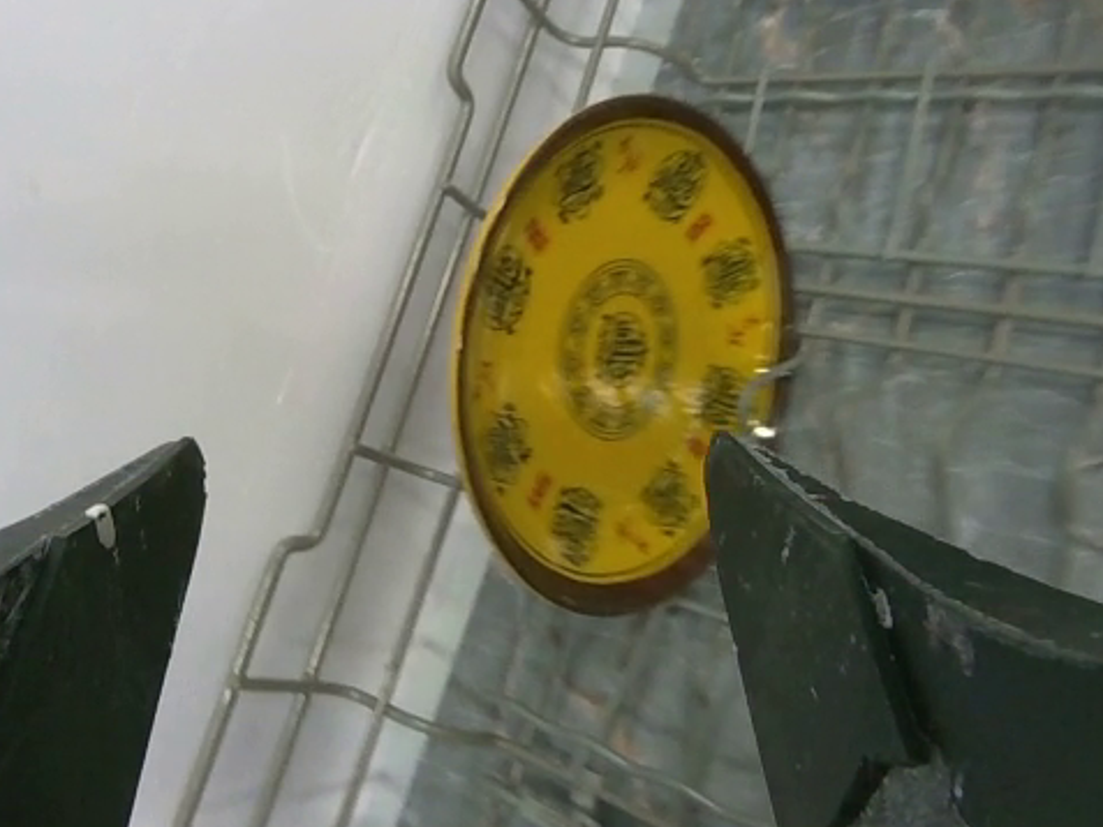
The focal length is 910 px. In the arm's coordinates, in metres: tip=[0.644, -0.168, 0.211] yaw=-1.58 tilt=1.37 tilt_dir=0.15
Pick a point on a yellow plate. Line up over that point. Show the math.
Yellow plate: at (627, 285)
Going straight down, the gripper lands at: (841, 601)
Error right in the picture ≈ -0.022 m
Error up in the picture ≈ 0.087 m
Picture right, in the arm's axes = (cos(yaw), sin(yaw)) = (cos(-1.58), sin(-1.58)) = (-0.009, -1.000)
Picture up, in the arm's axes = (-sin(yaw), cos(yaw)) = (1.000, -0.009)
Move = error right * picture right + error up * picture up = -0.022 * (-0.009, -1.000) + 0.087 * (1.000, -0.009) = (0.087, 0.021) m
New position = tip + move = (0.644, -0.168) + (0.087, 0.021) = (0.731, -0.147) m
Length of the move = sqrt(0.087^2 + 0.021^2) = 0.089 m
Lined up already (within 0.02 m)? 0.089 >= 0.02, so no
